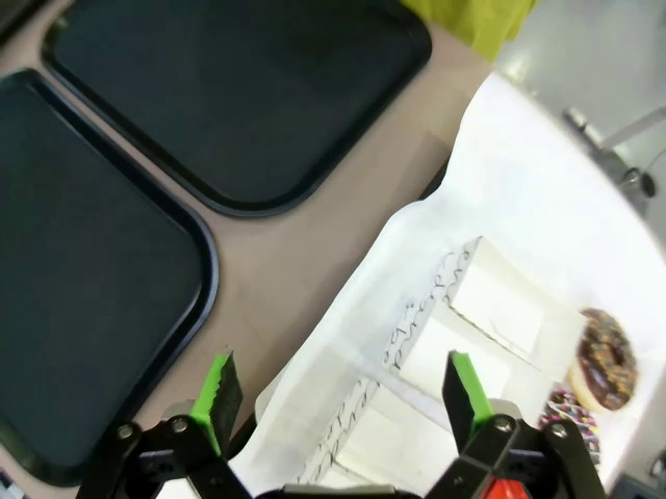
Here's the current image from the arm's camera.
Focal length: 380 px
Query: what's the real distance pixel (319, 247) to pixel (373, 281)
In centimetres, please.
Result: 5.6 centimeters
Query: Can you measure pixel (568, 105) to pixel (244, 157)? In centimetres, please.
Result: 187.2 centimeters
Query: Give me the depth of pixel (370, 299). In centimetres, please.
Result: 22.5 centimeters
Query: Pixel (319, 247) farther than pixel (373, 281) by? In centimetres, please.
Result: 3.9 centimeters
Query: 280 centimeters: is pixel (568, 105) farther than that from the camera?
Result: no
